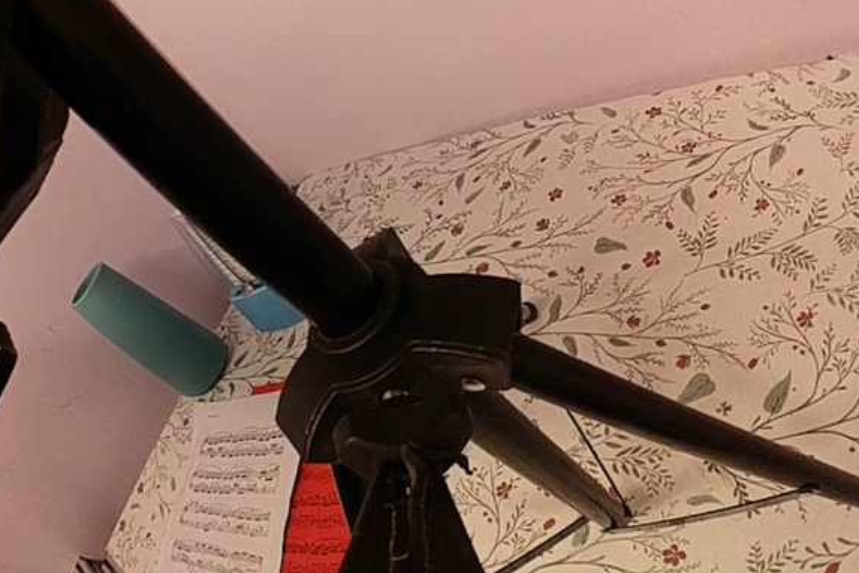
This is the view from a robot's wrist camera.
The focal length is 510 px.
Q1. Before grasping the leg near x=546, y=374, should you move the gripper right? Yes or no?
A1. yes

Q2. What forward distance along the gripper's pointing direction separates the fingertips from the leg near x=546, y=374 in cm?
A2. roughly 2.3 cm

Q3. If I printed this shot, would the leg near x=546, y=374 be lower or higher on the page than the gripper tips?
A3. higher

